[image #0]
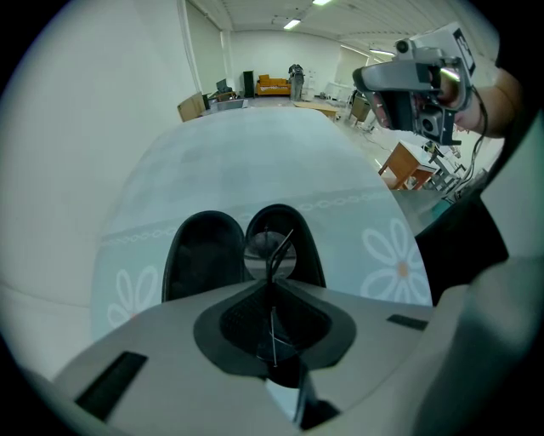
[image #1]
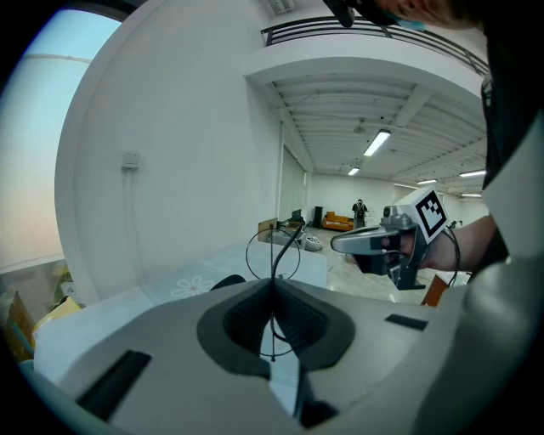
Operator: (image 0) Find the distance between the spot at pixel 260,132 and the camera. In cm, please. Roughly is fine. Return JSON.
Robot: {"result_cm": 27}
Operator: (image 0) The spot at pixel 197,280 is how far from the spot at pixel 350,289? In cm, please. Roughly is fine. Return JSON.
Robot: {"result_cm": 16}
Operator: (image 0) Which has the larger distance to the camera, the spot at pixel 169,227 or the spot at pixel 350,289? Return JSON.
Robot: {"result": "spot at pixel 169,227"}
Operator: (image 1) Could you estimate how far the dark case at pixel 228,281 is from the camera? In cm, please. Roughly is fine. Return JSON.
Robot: {"result_cm": 41}
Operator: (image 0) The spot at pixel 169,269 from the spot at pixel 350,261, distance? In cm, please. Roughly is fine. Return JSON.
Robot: {"result_cm": 19}
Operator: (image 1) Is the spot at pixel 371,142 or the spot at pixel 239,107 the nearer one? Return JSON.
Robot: {"result": "spot at pixel 239,107"}
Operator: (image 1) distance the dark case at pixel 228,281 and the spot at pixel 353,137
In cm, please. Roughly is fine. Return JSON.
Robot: {"result_cm": 342}
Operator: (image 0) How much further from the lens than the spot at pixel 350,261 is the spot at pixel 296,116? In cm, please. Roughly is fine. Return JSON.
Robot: {"result_cm": 19}
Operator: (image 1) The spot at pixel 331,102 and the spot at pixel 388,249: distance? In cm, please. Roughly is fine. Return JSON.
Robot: {"result_cm": 238}
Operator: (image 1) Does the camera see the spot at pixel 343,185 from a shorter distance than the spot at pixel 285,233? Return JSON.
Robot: {"result": false}
